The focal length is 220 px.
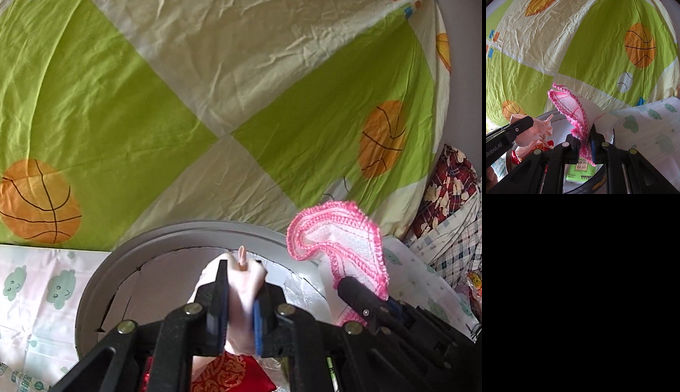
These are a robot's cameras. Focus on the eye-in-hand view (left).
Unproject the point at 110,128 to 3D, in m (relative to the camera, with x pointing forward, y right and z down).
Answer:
(0.186, -0.132, -0.071)

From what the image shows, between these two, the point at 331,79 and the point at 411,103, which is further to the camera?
the point at 411,103

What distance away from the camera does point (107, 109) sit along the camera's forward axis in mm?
174

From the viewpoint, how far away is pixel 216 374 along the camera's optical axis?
0.344 ft

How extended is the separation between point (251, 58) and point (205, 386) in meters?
0.29

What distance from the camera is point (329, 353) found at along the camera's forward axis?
0.06 metres

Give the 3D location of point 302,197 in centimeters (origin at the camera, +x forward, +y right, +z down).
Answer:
(34.2, 10.0, 0.0)

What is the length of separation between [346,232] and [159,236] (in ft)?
0.68

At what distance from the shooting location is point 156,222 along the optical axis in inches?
11.19

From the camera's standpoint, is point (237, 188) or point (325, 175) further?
point (325, 175)

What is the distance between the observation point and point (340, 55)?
226 millimetres

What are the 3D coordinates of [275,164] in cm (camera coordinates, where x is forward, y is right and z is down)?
(30.4, 4.8, -4.4)

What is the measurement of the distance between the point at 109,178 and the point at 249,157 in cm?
17.6

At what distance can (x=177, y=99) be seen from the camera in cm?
20.0

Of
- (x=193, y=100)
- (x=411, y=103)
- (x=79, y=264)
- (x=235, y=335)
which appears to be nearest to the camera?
(x=235, y=335)

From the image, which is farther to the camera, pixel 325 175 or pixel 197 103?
pixel 325 175

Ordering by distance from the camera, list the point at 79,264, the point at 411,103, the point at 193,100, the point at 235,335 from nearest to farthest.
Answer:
the point at 235,335 → the point at 193,100 → the point at 79,264 → the point at 411,103

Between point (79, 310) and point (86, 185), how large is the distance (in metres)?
0.14

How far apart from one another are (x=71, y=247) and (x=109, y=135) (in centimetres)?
19.2

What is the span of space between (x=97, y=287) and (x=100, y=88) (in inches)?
7.49

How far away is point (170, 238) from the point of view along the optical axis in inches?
10.35

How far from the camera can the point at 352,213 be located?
0.13 meters

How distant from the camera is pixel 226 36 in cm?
18.1
